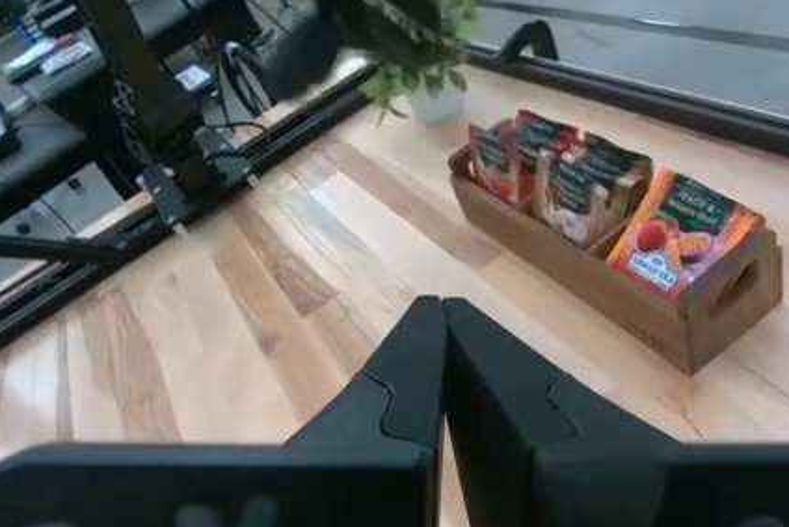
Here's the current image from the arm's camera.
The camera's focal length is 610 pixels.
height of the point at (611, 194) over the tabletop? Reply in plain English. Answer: It's 2.6 in up.
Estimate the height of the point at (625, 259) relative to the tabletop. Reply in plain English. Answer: It's 1.8 in up.
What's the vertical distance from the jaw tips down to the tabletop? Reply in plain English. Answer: I'd estimate 10.2 in.
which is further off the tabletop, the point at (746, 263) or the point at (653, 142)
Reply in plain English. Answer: The point at (746, 263) is higher.
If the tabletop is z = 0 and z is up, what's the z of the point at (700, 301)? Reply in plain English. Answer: It's 1.9 in up.
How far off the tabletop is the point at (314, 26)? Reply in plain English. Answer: Its height is 9.3 in.
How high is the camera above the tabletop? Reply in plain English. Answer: It's 13.3 in up.
